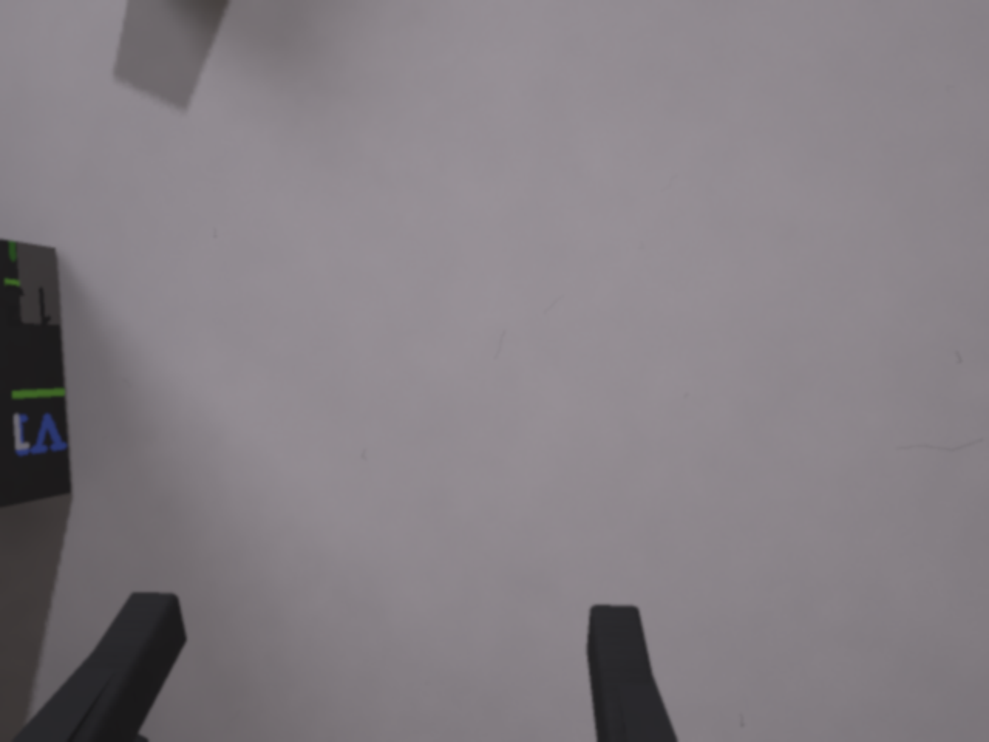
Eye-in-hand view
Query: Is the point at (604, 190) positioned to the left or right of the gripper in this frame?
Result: The answer is right.
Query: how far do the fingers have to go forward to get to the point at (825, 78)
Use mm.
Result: About 63mm along the axis.
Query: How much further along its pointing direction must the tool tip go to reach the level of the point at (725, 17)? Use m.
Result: 0.073m ahead.
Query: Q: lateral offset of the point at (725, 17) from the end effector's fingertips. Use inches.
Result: Should be 2.6in right.
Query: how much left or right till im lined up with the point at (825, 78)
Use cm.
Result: Something like 8.4cm right.
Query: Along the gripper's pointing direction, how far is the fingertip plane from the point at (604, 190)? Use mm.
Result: The point at (604, 190) is 65mm ahead.
